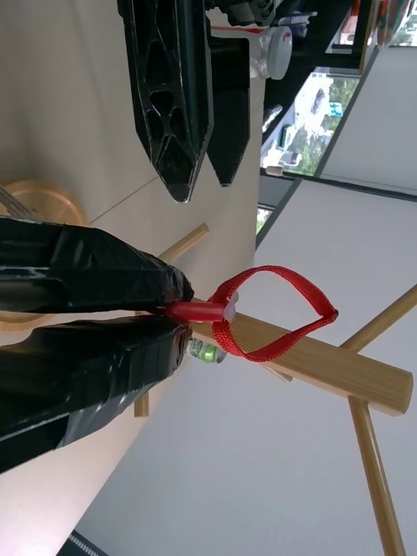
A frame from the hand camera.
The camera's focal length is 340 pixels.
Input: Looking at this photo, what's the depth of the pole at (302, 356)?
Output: Seen from the camera, the pole at (302, 356) lies at a depth of 0.177m.
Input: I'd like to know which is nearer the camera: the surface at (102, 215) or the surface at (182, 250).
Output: Looking at the surface at (102, 215) and the surface at (182, 250), the camera sits closer to the surface at (182, 250).
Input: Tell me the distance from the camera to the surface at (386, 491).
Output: In camera coordinates, the surface at (386, 491) has a depth of 0.149m.
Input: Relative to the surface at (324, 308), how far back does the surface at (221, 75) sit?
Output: With the surface at (324, 308) set to zero depth, the surface at (221, 75) sits at 0.059m.
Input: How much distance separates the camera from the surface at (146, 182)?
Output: As far as I can tell, the surface at (146, 182) is 0.410m from the camera.
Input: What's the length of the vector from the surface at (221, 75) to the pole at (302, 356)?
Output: Between the surface at (221, 75) and the pole at (302, 356), the distance is 0.148m.
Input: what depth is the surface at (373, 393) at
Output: The image puts the surface at (373, 393) at a depth of 0.165m.
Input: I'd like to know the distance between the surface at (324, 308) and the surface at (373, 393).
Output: Measured point to point, the surface at (324, 308) and the surface at (373, 393) are 0.084m apart.
